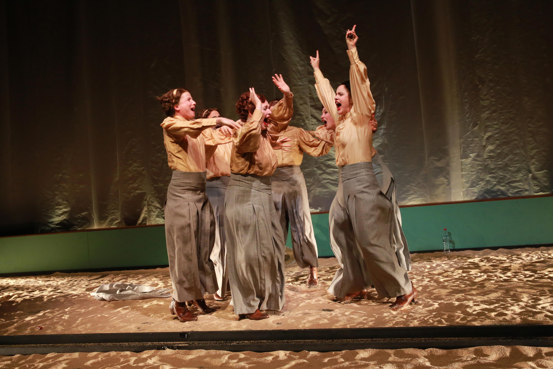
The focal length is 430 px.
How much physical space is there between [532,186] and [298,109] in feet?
9.22

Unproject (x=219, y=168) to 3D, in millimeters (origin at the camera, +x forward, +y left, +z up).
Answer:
(3463, 463, 133)

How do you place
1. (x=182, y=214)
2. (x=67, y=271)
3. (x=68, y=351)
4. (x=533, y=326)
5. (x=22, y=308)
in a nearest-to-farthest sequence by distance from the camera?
(x=533, y=326)
(x=68, y=351)
(x=182, y=214)
(x=22, y=308)
(x=67, y=271)

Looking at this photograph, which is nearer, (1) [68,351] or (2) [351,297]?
(1) [68,351]

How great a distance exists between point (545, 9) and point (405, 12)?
1.51m

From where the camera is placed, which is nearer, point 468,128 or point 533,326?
point 533,326

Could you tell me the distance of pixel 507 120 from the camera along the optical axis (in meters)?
4.82

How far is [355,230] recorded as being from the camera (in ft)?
8.86

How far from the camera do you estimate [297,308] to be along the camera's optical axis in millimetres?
2900

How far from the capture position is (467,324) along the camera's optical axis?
2.27 metres

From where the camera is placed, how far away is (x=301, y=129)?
12.9 ft

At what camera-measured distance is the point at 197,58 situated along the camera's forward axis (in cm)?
556

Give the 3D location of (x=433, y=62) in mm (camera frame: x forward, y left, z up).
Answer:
(5023, -1856, 1446)

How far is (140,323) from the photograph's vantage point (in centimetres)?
287

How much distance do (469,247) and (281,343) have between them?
3.30 m

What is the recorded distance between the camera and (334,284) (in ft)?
9.84

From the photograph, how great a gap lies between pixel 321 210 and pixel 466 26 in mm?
2742

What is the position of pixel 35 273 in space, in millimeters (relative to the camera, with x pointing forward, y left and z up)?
(5727, 3252, -1198)

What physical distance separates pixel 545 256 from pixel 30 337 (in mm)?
4214

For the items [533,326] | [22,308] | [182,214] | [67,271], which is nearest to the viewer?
[533,326]

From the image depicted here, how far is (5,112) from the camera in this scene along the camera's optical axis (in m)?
6.46

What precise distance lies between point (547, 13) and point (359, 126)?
3576 millimetres

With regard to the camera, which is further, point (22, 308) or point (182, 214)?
point (22, 308)
